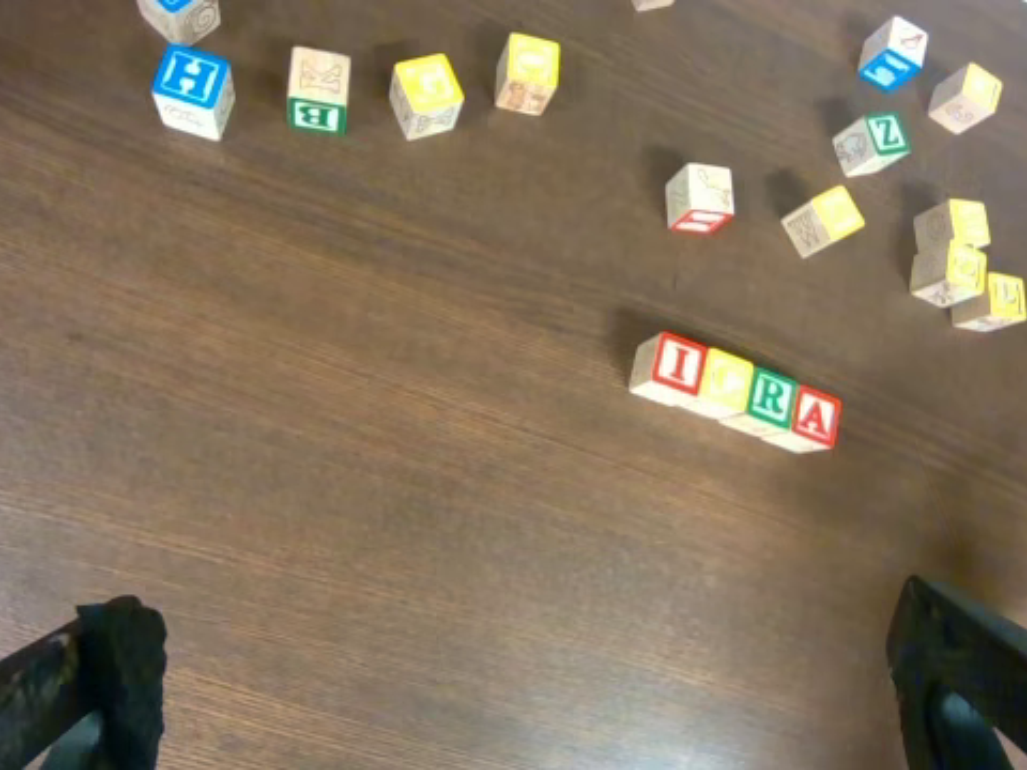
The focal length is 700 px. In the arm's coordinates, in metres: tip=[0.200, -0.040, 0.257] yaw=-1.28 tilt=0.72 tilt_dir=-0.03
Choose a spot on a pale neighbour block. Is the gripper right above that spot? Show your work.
Pale neighbour block: pixel (702, 182)
Spot straight below the gripper: (359, 562)
Error right in the image: about 0.189 m
Error up in the image: about 0.221 m
Image right, in the arm's axes = (cos(yaw), sin(yaw)) = (cos(-1.28), sin(-1.28)) = (0.287, -0.958)
Image up, in the arm's axes = (-sin(yaw), cos(yaw)) = (0.958, 0.287)
Move = error right * image right + error up * image up = 0.189 * (0.287, -0.958) + 0.221 * (0.958, 0.287) = (0.266, -0.118) m
New position = tip + move = (0.200, -0.040) + (0.266, -0.118) = (0.466, -0.158) m
Length of the move = sqrt(0.266^2 + (-0.118)^2) = 0.291 m
Lined up (within 0.02 m)? 0.291 >= 0.02, so no
